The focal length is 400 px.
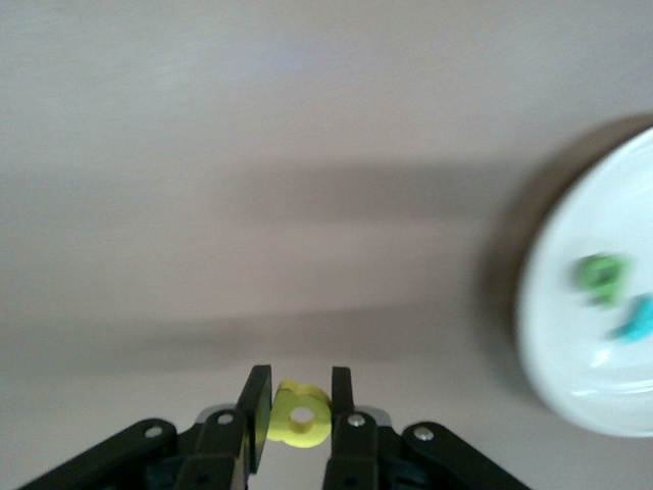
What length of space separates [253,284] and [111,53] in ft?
0.435

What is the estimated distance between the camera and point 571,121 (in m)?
0.208

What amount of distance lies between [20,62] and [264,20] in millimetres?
115

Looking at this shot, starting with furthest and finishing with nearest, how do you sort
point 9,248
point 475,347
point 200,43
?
point 475,347 > point 9,248 > point 200,43

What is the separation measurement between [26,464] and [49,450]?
0.018 meters

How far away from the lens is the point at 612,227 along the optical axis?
0.222m

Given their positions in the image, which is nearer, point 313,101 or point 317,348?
point 313,101

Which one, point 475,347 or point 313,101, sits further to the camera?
point 475,347

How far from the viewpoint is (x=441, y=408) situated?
10.10 inches

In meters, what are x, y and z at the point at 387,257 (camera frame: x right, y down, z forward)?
(0.033, 0.006, 0.223)

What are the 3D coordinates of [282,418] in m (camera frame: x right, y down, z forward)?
(-0.018, 0.066, 0.152)

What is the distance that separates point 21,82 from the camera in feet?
0.605

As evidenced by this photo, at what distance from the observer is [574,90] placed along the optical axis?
20.3 centimetres

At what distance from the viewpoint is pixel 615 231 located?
0.730 ft

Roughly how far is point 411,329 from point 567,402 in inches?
4.19

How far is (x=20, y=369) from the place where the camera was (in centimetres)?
22.7

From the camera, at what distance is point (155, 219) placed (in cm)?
20.8

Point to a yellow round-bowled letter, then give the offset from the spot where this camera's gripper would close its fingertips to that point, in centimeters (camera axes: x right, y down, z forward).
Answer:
(303, 419), offset (0.0, 1.1, -0.3)
